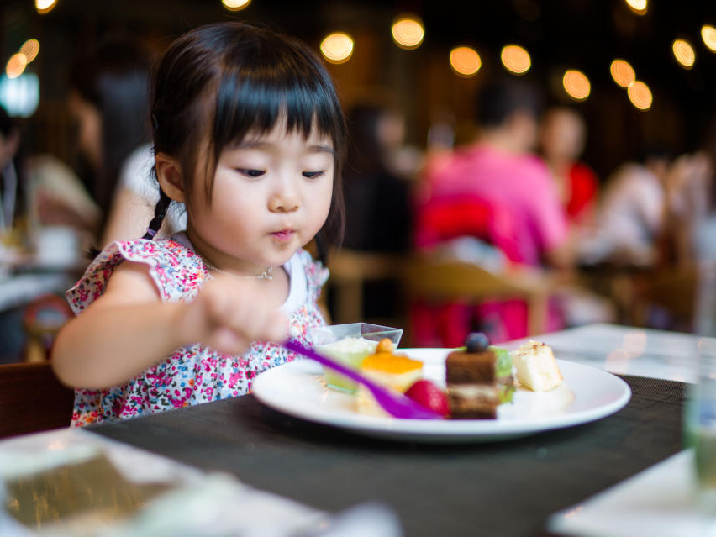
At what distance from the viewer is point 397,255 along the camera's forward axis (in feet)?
18.1

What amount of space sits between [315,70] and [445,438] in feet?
2.54

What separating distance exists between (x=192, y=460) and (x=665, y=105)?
1075 cm

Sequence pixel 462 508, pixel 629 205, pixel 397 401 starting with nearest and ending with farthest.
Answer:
pixel 462 508 < pixel 397 401 < pixel 629 205

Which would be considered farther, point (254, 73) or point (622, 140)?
point (622, 140)

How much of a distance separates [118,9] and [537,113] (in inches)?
257

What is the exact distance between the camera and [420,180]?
7486 millimetres

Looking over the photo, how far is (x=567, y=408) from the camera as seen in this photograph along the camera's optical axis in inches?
35.3

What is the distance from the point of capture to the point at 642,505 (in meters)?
0.59

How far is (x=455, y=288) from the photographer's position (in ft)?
11.4

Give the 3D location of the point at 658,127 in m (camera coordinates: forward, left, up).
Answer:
(10.38, -4.30, 2.02)

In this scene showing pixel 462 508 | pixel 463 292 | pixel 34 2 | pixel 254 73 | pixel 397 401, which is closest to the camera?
pixel 462 508

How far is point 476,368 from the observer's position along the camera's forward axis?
2.79 feet

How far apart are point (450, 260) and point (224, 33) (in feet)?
7.75

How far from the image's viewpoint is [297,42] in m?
1.35

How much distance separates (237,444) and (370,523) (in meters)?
0.32

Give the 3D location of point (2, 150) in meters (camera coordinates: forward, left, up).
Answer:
(3.18, 1.55, 0.52)

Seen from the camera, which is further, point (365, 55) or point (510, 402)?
point (365, 55)

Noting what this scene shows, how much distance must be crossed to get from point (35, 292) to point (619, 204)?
4.53 metres

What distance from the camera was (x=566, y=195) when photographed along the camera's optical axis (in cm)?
703

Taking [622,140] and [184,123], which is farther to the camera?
[622,140]

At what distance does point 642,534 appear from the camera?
53 cm

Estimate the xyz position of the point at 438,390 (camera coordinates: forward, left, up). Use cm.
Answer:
(87, -10, -15)
